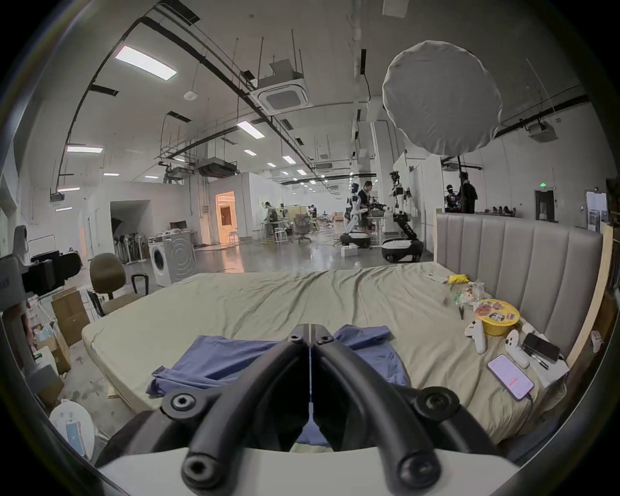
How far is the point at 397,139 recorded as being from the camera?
521.9 cm

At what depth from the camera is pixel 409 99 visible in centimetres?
81.0

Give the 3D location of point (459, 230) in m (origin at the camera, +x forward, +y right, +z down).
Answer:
(0.793, 0.830, -0.101)

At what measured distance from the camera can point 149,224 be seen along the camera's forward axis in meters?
5.253

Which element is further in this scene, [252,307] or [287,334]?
[252,307]

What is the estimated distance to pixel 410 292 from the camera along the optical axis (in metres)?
0.770

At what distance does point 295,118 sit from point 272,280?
768.1 cm

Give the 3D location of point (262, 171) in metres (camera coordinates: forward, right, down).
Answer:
(8.054, -2.281, -3.662)

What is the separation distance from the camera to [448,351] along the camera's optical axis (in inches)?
14.40

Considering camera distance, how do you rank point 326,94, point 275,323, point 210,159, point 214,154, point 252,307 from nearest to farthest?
point 275,323 < point 252,307 < point 326,94 < point 210,159 < point 214,154

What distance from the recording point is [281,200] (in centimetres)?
786.4

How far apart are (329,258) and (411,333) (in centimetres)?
318.8

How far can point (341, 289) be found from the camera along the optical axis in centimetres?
91.1

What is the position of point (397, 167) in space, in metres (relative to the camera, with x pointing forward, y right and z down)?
(4.053, 2.220, -2.052)

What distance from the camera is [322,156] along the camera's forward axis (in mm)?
7715

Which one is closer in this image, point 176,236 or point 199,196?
point 176,236

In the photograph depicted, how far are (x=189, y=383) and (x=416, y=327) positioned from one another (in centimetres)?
70.8

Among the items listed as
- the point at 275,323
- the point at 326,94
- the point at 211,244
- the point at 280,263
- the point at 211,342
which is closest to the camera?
the point at 211,342

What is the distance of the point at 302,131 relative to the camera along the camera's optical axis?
729.2cm

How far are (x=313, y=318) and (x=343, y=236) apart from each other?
3726 mm

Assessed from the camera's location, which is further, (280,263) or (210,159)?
(210,159)

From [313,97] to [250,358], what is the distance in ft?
23.943

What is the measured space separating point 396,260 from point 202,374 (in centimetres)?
295.4
